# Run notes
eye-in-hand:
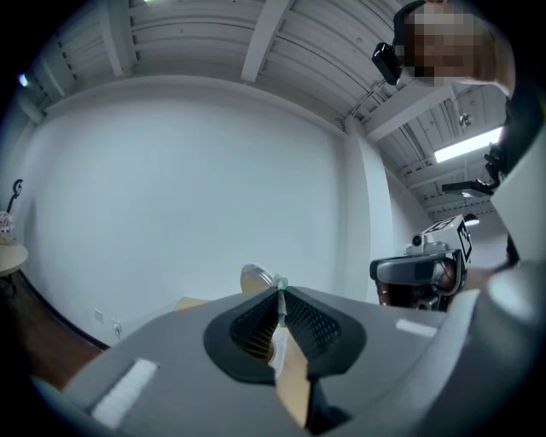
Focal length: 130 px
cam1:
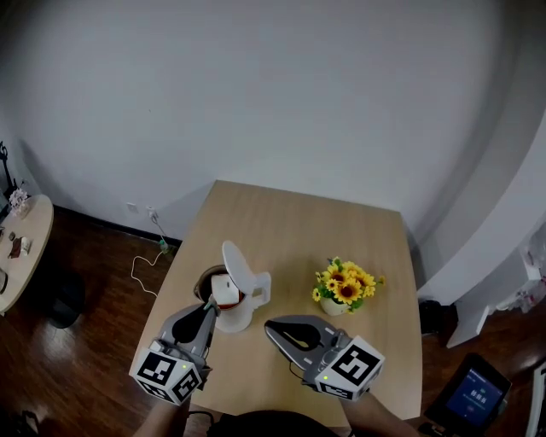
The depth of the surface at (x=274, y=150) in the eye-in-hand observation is 1.02 m.
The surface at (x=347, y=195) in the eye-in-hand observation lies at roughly 1.26 m from the camera.
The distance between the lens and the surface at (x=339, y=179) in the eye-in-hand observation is 1.26 m.
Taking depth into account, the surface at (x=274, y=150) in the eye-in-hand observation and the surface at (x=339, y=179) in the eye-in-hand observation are 0.76 m apart.
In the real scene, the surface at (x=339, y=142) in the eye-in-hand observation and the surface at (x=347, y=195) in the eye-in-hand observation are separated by 0.72 m, point to point.
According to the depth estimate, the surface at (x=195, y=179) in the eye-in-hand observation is 0.78 m from the camera.
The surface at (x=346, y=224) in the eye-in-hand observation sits 1.20 m from the camera.
